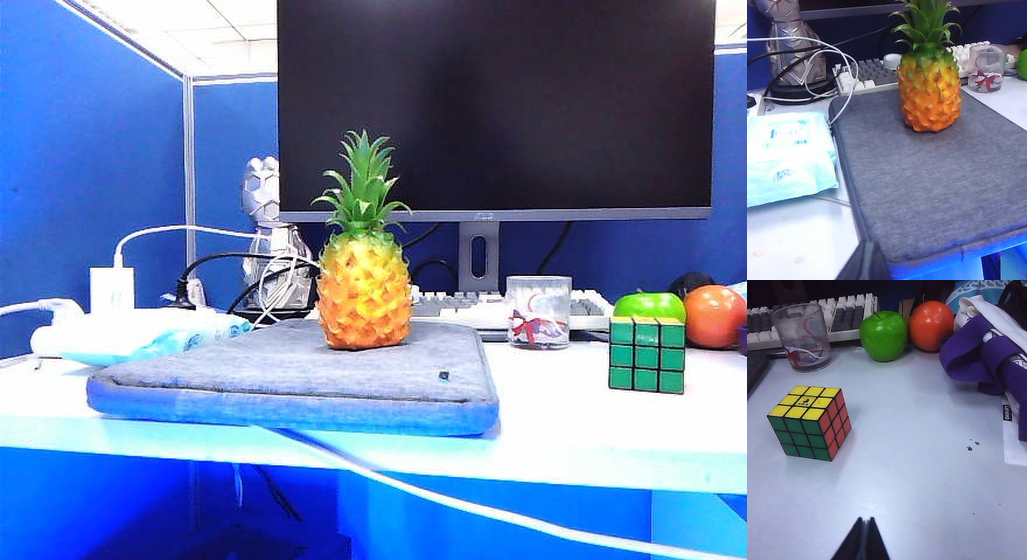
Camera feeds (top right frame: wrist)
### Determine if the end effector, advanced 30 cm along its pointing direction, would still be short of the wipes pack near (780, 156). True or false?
False

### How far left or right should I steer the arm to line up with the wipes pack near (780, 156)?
Left 13.2 cm

